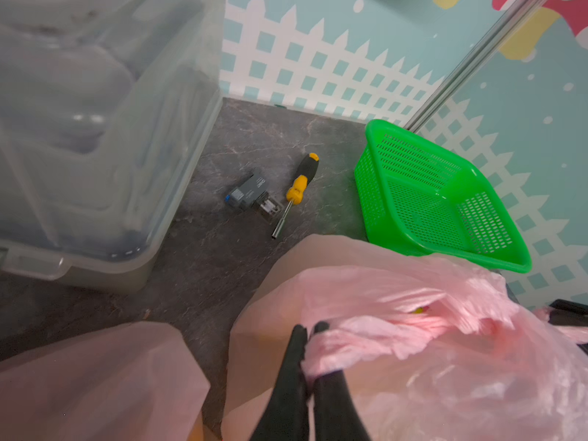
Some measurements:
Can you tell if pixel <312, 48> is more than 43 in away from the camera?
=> No
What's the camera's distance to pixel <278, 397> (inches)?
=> 2.6 in
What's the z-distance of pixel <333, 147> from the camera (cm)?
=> 53.2 cm
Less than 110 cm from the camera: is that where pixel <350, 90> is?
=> Yes
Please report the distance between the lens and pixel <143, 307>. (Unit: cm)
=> 25.6 cm
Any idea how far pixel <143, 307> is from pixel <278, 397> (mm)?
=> 242 mm
